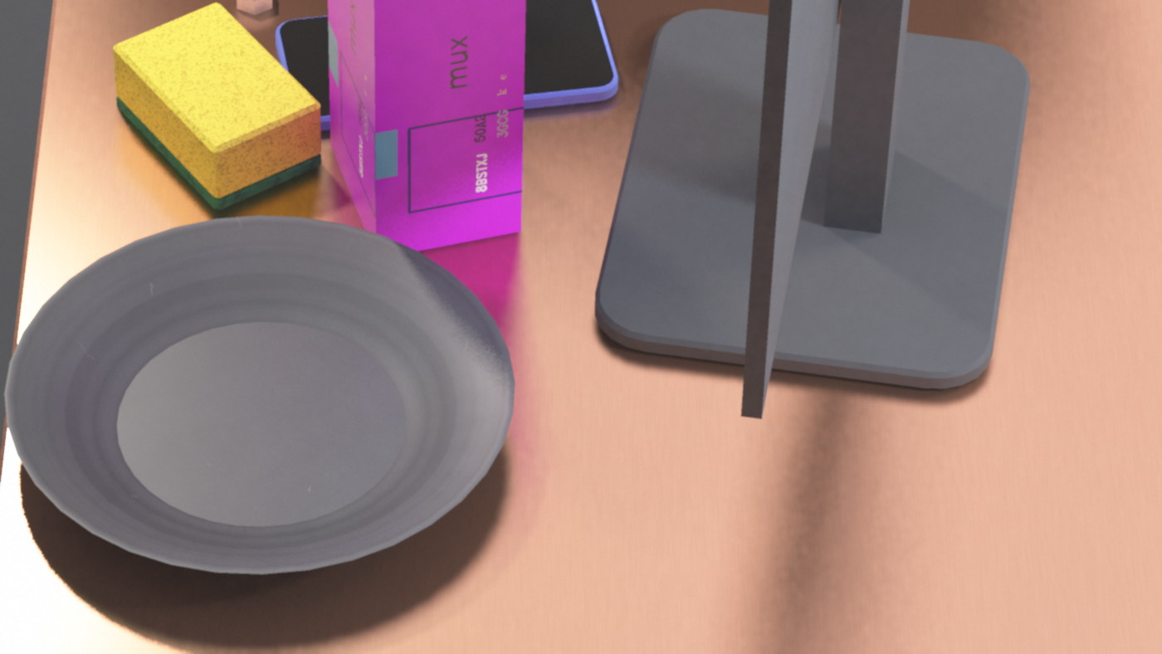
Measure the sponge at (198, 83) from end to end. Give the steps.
Real size ≈ 9.2 cm
Edges: (148, 31), (288, 178)
Size in pixels = √((288 − 148)² + (178 − 31)²) = 203 px
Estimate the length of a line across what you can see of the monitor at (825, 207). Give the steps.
Real size ≈ 16.9 cm
Edges: (622, 179), (1008, 234)
Size in pixels = √((1008 − 622)² + (234 − 179)²) = 390 px
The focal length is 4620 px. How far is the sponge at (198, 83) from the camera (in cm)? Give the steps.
Depth = focal length × real size / size in pixels = 4620 × 9.2 / 203 = 209.4 cm
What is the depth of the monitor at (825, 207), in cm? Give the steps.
Depth = focal length × real size / size in pixels = 4620 × 16.9 / 390 = 200.2 cm
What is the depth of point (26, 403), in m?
1.885
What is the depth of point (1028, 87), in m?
2.062
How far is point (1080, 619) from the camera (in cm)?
184.2
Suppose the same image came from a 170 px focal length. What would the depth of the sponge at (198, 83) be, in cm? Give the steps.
Depth = focal length × real size / size in pixels = 170 × 9.2 / 203 = 7.7 cm
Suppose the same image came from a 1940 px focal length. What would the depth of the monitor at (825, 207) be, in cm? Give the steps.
Depth = focal length × real size / size in pixels = 1940 × 16.9 / 390 = 84.1 cm
